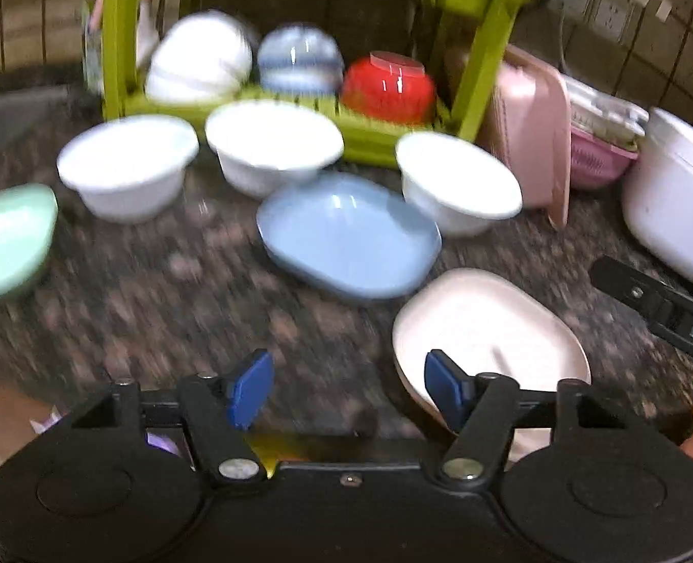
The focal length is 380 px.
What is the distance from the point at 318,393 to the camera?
0.22 m

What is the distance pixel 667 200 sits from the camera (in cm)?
36.4

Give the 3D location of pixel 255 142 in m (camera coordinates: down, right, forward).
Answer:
(-0.138, -0.091, 0.354)

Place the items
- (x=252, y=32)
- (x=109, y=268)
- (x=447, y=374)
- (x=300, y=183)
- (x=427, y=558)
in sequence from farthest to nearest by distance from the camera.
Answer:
1. (x=252, y=32)
2. (x=300, y=183)
3. (x=109, y=268)
4. (x=447, y=374)
5. (x=427, y=558)

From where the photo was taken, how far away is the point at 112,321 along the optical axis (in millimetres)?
219

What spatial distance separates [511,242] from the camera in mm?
374

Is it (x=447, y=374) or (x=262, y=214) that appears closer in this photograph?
(x=447, y=374)

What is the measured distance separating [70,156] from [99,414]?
29.4 cm

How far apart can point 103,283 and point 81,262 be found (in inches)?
1.39

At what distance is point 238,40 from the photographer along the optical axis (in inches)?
14.06

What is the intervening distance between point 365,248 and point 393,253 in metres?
0.02

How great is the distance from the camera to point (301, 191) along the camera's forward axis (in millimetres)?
325

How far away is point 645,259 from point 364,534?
0.58 meters

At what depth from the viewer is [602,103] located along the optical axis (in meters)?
0.39

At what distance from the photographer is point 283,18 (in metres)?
0.52

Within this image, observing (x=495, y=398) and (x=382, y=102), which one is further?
(x=382, y=102)

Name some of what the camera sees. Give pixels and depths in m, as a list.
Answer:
- granite counter [145, 266]: 0.258 m
- green rack [481, 63]: 0.324 m

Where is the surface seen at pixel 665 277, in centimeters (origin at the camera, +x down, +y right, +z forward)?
(-0.1, 46.2, 40.9)
